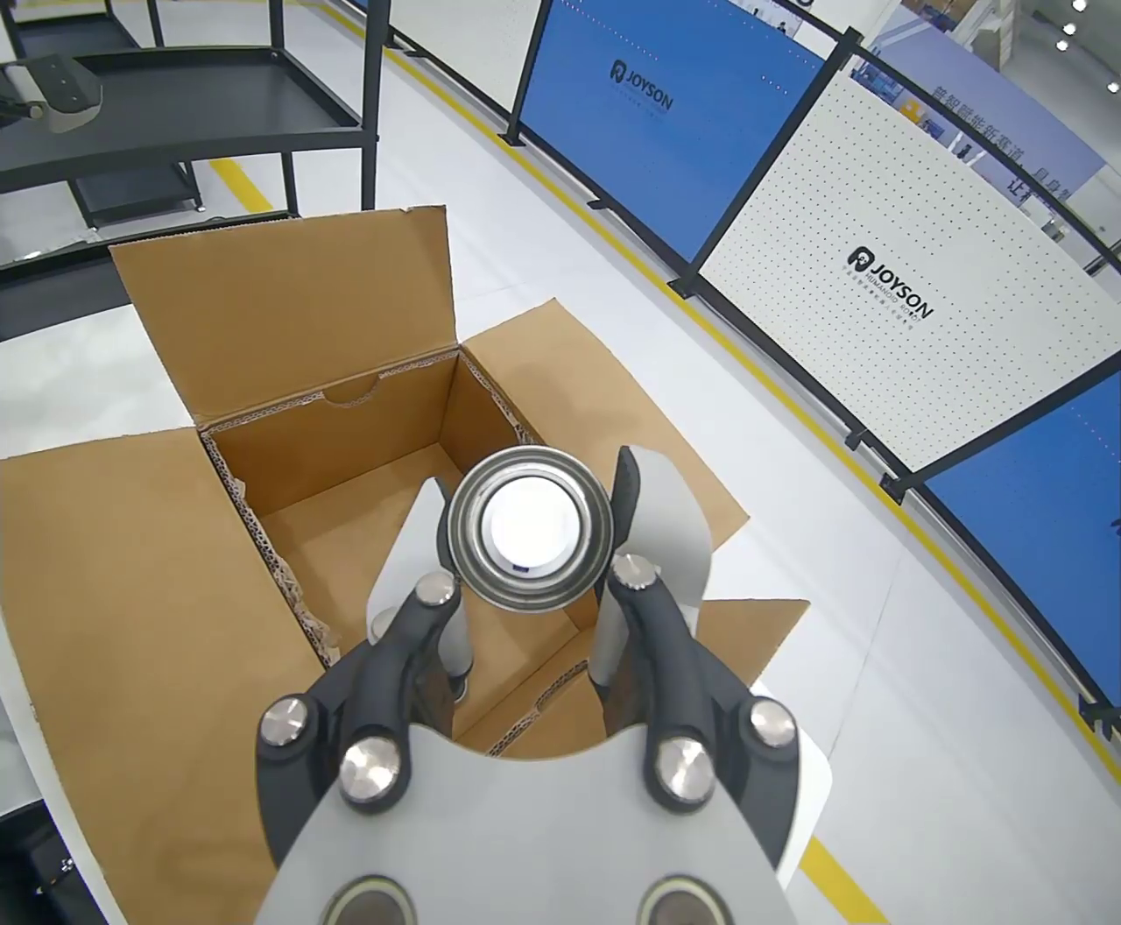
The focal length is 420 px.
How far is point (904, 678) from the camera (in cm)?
138.5
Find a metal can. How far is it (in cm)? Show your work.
Position in the image: (531, 531)
Edge pixels: (530, 445), (530, 612)
Span in pixels = 612 - 445 = 167 px
Physical span ≈ 4.1 cm
Depth = focal length · physical span / span in pixels = 420 · 4.1 / 167 = 10.3 cm
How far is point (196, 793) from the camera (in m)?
0.188
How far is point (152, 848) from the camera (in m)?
0.169
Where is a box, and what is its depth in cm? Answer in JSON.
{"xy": [180, 579], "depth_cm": 23.5}
